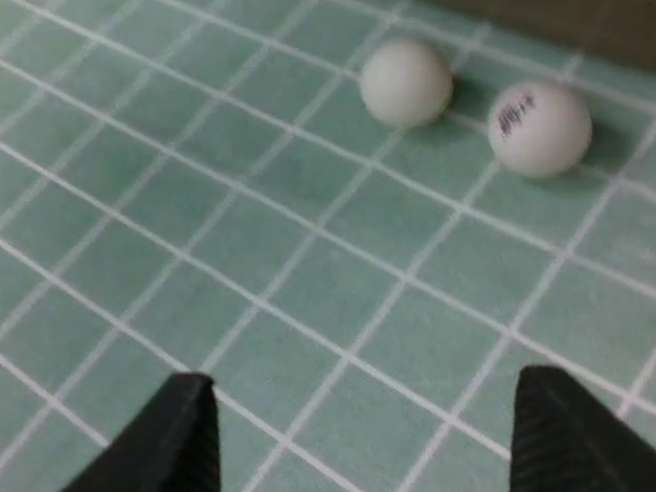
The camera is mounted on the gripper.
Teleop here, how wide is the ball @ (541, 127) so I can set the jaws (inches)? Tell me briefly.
In reality, the ball @ (541, 127) is 1.6 inches wide.

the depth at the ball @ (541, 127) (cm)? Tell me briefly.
Seen from the camera, the ball @ (541, 127) lies at a depth of 37.5 centimeters.

